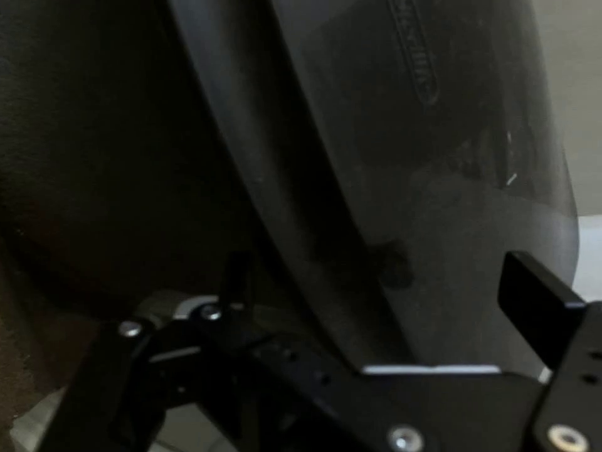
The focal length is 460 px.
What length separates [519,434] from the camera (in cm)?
8.1

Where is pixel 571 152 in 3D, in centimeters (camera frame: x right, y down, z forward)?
(37.5, -10.2, 64.5)

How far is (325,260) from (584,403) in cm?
8.5

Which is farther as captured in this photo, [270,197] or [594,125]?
[594,125]

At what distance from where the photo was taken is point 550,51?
62.4cm

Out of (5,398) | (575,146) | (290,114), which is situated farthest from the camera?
(575,146)

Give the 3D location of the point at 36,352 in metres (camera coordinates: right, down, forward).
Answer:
(-0.350, 0.167, 0.601)

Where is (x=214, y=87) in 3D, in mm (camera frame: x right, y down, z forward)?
(-24, -39, 129)

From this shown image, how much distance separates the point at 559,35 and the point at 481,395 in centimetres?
66.8

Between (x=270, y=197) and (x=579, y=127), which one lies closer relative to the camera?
(x=270, y=197)

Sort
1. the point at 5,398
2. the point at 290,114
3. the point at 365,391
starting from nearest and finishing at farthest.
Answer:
the point at 365,391 → the point at 290,114 → the point at 5,398

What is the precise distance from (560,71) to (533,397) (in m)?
0.661

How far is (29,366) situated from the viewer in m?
0.594

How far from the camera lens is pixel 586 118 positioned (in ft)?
2.044

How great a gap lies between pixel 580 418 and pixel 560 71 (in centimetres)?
67.3

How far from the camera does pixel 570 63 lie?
615 mm

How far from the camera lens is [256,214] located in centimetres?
14.0

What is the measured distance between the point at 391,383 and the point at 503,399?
0.069ft

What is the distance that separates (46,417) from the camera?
528 millimetres

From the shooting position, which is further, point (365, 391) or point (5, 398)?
point (5, 398)

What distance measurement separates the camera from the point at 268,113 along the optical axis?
0.135m

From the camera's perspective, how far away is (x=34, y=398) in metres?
0.595

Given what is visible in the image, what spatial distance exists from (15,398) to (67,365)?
6.9 cm
